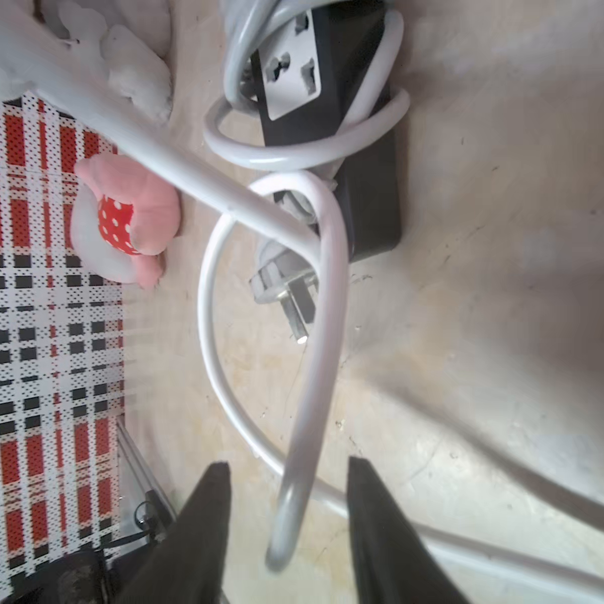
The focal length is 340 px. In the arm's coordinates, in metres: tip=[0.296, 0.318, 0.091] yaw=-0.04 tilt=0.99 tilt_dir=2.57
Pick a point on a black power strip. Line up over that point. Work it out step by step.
Black power strip: at (347, 23)
Spot straight below the gripper: (439, 424)
Offset right in the picture ≈ -0.010 m
Offset up in the picture ≈ 0.140 m
Picture right, in the arm's axes = (cos(yaw), sin(yaw)) = (cos(-0.04), sin(-0.04)) = (0.999, -0.040)
Picture up, in the arm's axes = (-sin(yaw), cos(yaw)) = (0.040, 0.999)
Move = offset right × picture right + offset up × picture up = -0.010 × (0.999, -0.040) + 0.140 × (0.040, 0.999) = (-0.004, 0.140) m
New position = tip + move = (0.296, 0.318) + (-0.004, 0.140) = (0.292, 0.458) m
Distance to move = √((-0.004)² + 0.140²) = 0.140 m
Lined up already (within 0.02 m)? 0.140 ≥ 0.02, so no
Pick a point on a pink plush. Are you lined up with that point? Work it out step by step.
Pink plush: at (119, 181)
Spot straight below the gripper: (439, 424)
Offset right in the picture ≈ -0.268 m
Offset up in the picture ≈ 0.143 m
Picture right, in the arm's axes = (cos(yaw), sin(yaw)) = (cos(-0.04), sin(-0.04)) = (0.999, -0.040)
Picture up, in the arm's axes = (-sin(yaw), cos(yaw)) = (0.040, 0.999)
Move = offset right × picture right + offset up × picture up = -0.268 × (0.999, -0.040) + 0.143 × (0.040, 0.999) = (-0.262, 0.154) m
New position = tip + move = (0.296, 0.318) + (-0.262, 0.154) = (0.034, 0.472) m
Distance to move = √((-0.262)² + 0.154²) = 0.304 m
Lined up (within 0.02 m)? 0.304 ≥ 0.02, so no
